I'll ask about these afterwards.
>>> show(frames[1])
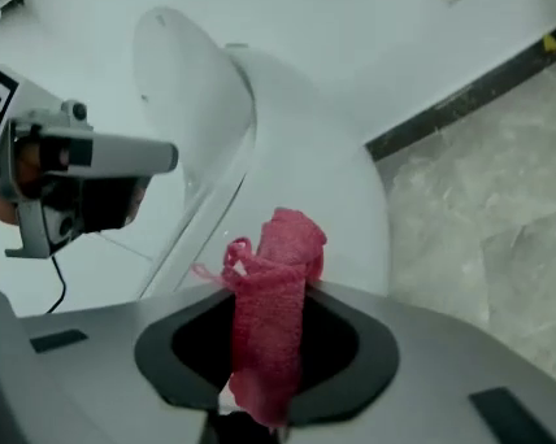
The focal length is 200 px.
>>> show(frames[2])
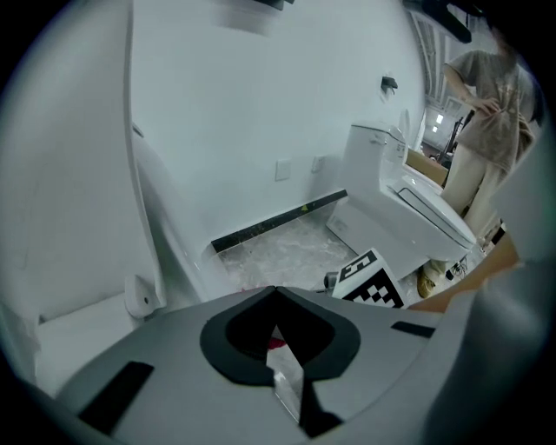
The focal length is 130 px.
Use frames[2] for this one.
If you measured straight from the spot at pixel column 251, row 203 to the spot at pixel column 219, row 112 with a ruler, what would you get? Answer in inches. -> That's roughly 14.9 inches.
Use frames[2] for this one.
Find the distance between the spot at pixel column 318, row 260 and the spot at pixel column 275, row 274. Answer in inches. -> roughly 9.2 inches
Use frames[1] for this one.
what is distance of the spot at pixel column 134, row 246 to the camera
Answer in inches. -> Roughly 30.4 inches.
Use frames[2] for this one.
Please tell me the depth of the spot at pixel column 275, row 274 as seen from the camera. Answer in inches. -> About 22.8 inches from the camera.
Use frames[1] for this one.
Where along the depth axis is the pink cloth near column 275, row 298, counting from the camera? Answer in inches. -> 3.6 inches or so.
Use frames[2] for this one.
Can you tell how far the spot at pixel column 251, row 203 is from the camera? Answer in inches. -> Maybe 23.3 inches.
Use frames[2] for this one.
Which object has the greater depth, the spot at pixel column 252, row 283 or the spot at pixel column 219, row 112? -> The spot at pixel column 252, row 283 is deeper.
